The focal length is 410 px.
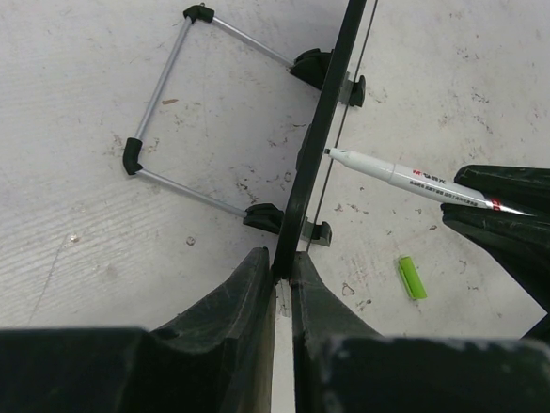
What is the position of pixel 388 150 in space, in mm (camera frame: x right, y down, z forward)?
(114, -56, 402)

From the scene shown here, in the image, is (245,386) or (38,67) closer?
(245,386)

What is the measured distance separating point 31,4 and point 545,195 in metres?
0.34

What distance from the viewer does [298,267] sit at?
121 millimetres

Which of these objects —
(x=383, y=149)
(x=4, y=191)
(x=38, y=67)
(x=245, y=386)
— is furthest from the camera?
(x=383, y=149)

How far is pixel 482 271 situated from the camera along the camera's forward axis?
42.5 centimetres

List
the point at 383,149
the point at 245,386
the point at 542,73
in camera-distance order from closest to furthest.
the point at 245,386 → the point at 383,149 → the point at 542,73

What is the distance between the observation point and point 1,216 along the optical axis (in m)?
0.27

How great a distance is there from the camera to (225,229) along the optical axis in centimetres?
32.1

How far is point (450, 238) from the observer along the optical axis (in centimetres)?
41.5

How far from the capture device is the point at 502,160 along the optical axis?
0.47m

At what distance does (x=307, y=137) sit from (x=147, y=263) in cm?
20.7

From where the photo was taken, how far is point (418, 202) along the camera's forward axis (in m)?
0.41

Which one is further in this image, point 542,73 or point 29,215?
point 542,73

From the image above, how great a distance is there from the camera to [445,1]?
1.569 ft

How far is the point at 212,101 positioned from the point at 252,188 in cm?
7.8

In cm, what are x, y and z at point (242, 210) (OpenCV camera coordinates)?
(-2.6, 0.3, 32.7)

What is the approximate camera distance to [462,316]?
402mm

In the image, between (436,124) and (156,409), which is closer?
(156,409)

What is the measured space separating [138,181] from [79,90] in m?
0.08

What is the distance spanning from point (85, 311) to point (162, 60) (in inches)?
7.69

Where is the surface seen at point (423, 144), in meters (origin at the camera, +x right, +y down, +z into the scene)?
(0.157, -0.065, 0.423)

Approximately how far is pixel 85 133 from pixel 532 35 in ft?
1.91
